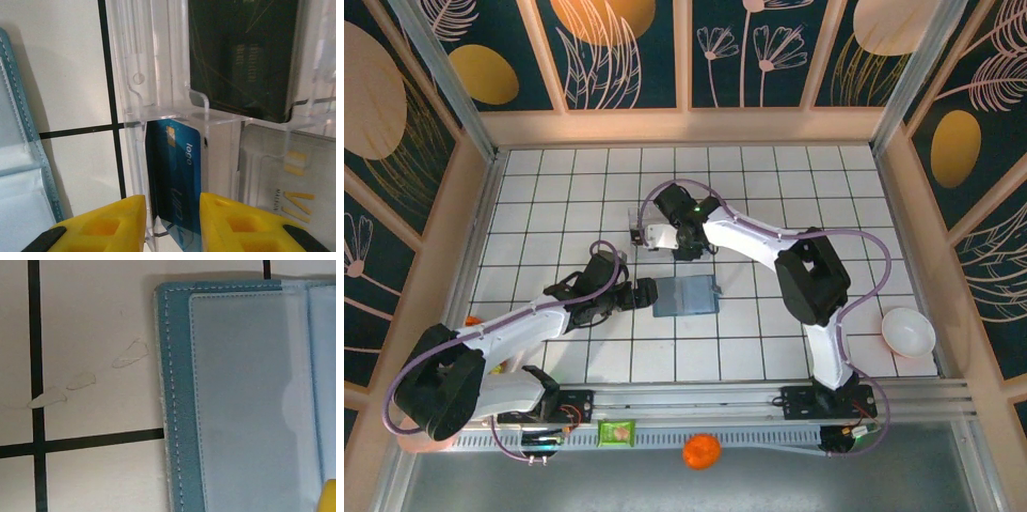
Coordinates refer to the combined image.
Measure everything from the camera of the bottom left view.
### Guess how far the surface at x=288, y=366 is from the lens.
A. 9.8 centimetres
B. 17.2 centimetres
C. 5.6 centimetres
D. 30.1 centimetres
B

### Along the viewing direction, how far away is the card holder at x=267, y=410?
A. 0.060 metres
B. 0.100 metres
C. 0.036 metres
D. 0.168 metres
D

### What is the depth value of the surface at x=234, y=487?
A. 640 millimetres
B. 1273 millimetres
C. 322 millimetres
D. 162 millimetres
D

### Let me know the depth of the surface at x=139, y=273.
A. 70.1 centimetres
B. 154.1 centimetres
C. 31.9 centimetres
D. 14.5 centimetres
D

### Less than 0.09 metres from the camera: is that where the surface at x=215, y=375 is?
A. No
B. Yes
A

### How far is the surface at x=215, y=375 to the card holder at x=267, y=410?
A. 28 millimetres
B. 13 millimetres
A

